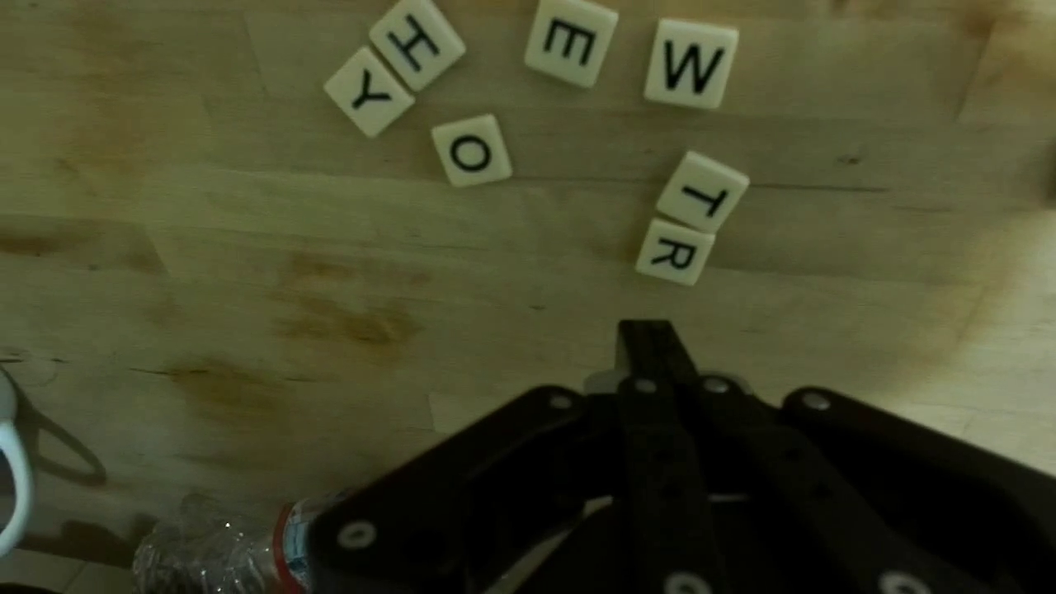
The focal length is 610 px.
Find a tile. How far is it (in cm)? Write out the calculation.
Position in the image: (695, 46)
Edge pixels: (651, 57), (729, 71)
Apparent size = sqrt((729 - 651)**2 + (71 - 57)**2) = 79 px
True size ~ 1.9 cm
Depth = focal length * true size / apparent size = 610 * 1.9 / 79 = 14.7 cm
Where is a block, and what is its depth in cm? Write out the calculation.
Position in the image: (573, 27)
Edge pixels: (532, 27), (607, 51)
Apparent size = sqrt((607 - 532)**2 + (51 - 27)**2) = 79 px
True size ~ 1.9 cm
Depth = focal length * true size / apparent size = 610 * 1.9 / 79 = 14.7 cm
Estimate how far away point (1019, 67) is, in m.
0.137
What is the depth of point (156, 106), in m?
0.185
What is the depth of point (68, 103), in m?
0.191
